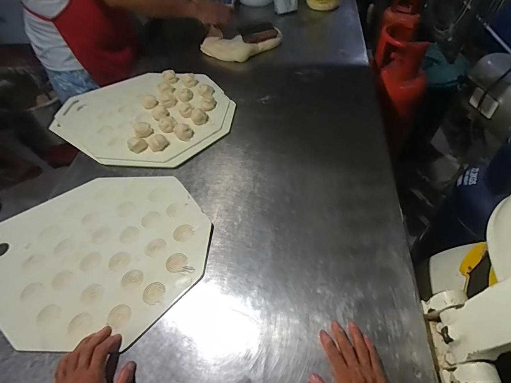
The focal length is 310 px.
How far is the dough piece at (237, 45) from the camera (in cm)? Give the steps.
Endpoints: (200, 44), (278, 45)
Physical span ≈ 29.9 cm
Apparent span = √((278 - 200)² + (45 - 44)²) = 78 px
Depth = focal length · physical span / apparent span = 310 · 29.9 / 78 = 118.8 cm
